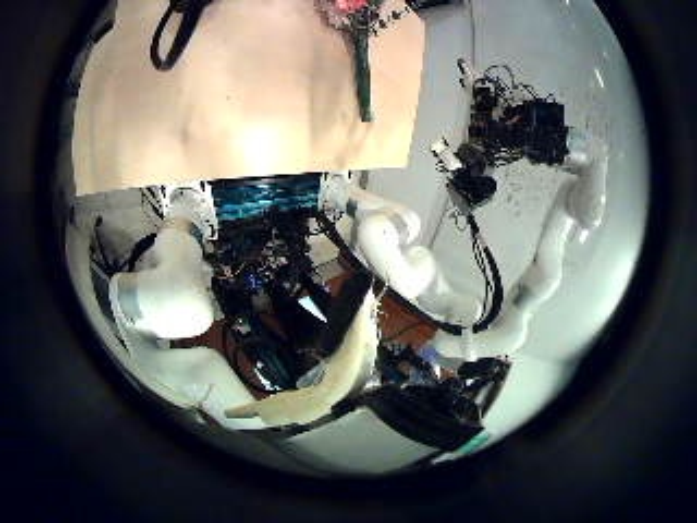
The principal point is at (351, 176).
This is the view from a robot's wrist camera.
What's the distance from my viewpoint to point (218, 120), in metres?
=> Roughly 0.268 m
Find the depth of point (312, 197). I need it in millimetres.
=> Roughly 540 mm
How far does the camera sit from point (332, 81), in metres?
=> Roughly 0.408 m
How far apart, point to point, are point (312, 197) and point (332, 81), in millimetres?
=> Roughly 359 mm
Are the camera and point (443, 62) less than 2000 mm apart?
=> Yes
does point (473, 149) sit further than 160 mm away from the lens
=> Yes
